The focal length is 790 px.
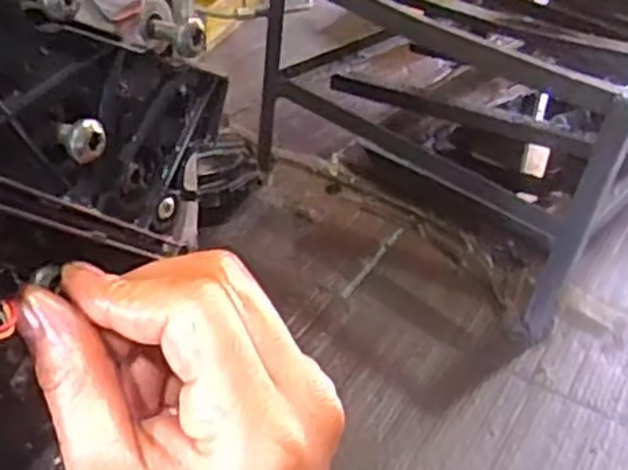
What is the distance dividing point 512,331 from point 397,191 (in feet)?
0.97

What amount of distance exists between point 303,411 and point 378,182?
967 mm

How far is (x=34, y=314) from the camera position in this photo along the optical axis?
230 mm

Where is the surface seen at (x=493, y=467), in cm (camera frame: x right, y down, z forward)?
(18.7, 24.4, 81.9)

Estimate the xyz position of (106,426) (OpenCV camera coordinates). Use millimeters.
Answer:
(-59, 55, 230)

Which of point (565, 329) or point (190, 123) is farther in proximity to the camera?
point (565, 329)

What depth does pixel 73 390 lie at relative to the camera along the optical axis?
9.08 inches

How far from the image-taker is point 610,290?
104.2cm

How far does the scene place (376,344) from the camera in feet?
3.12

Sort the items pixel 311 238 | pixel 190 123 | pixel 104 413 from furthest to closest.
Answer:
pixel 311 238, pixel 190 123, pixel 104 413

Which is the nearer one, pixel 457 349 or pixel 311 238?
pixel 457 349

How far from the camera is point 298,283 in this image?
1.01 meters

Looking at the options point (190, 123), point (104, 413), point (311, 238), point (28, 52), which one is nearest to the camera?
point (28, 52)

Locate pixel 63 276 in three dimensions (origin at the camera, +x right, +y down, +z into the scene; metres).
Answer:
(-0.075, 0.013, 0.240)

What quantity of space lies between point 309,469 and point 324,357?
0.71 meters

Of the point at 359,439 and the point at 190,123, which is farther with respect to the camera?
the point at 359,439

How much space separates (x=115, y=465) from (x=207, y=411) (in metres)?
0.04

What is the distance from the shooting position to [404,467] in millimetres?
815

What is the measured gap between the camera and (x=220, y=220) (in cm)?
109.4

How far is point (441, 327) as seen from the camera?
97.9cm

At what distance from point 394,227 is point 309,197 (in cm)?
13.4

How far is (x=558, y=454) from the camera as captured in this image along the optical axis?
0.83 metres

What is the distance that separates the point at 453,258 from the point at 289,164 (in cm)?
31.9
